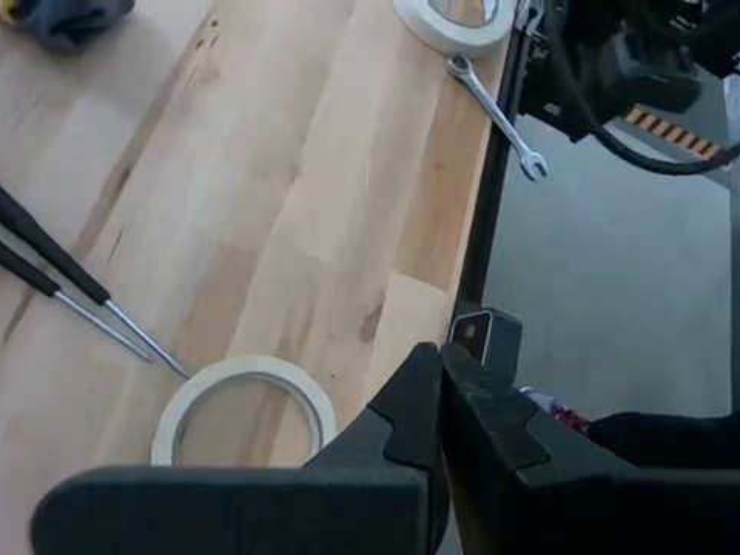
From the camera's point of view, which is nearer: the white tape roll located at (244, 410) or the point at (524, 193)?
white tape roll located at (244, 410)
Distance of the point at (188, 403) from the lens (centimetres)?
27.4
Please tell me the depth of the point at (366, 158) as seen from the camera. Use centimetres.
37.1
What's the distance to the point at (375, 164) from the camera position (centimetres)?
37.3
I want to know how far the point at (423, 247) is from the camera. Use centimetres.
36.9
